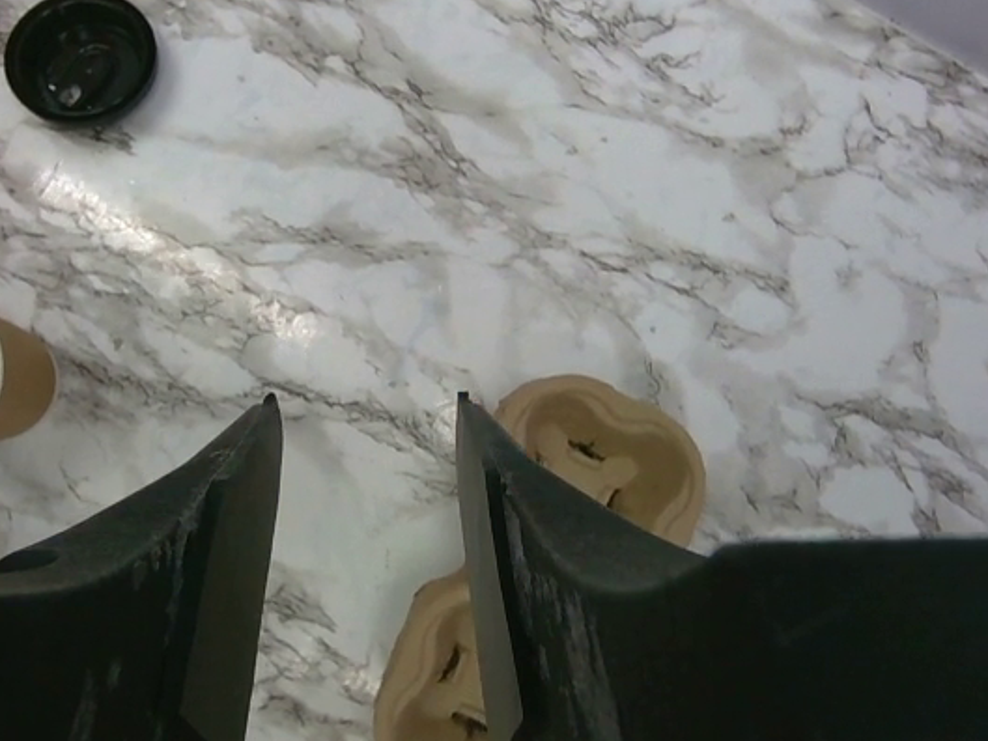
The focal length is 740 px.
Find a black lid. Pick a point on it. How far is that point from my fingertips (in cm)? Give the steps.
Where the fingertips would meet: pixel (367, 423), depth ≈ 14.9 cm
Black lid: pixel (83, 47), depth ≈ 45.7 cm
Ahead = object depth - fingertip depth = 45.7 - 14.9 = 30.8 cm
Right of the fingertips ≈ -19.1 cm
Down from the fingertips ≈ -19.5 cm
Total distance = √(ahead² + right² + down²) = √(30.8² + (-19.1)² + (-19.5)²) = 41.2 cm
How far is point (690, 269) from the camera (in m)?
0.44
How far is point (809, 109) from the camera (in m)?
0.45
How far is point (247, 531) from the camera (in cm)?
11.8
